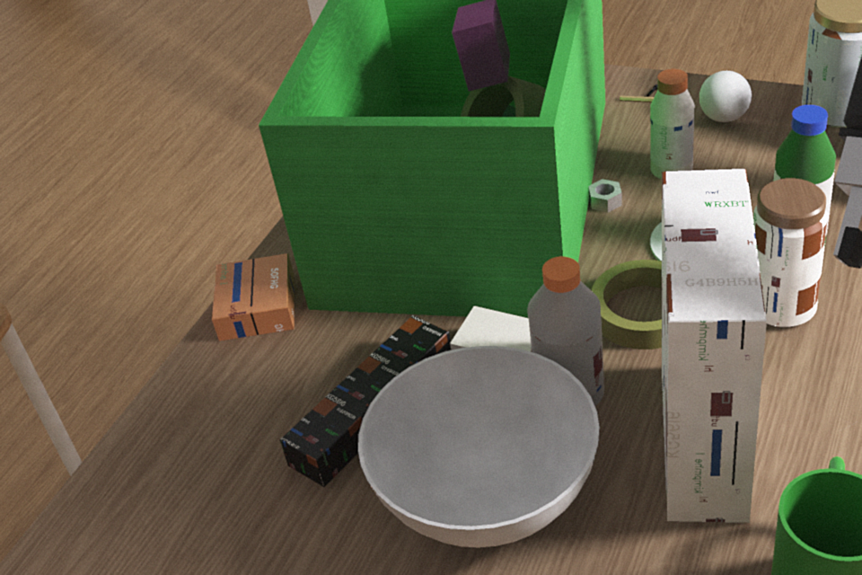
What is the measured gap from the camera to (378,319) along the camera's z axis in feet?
3.676

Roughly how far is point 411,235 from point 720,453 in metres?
0.357

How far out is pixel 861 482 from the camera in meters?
0.789

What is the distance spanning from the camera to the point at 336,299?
112.7 centimetres

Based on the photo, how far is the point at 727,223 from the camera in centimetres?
82.5

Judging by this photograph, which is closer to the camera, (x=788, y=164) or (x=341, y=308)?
(x=788, y=164)

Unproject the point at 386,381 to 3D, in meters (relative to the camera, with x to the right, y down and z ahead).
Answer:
(-0.039, 0.082, 1.004)

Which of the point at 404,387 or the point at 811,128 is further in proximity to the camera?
the point at 811,128

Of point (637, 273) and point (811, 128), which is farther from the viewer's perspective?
point (637, 273)

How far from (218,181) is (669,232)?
81.60 inches

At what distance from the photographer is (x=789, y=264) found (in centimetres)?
98.4

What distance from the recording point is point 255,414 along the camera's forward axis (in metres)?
1.045

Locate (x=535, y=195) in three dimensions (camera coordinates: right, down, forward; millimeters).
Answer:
(91, -80, 991)

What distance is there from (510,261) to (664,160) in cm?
26.4

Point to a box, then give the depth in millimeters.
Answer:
(253, 297), 1123 millimeters

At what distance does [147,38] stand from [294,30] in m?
0.454

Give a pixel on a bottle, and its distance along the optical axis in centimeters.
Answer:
(568,324), 92.9 centimeters

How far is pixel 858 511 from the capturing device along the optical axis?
80.9cm

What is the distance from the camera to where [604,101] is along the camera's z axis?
134.8 centimetres
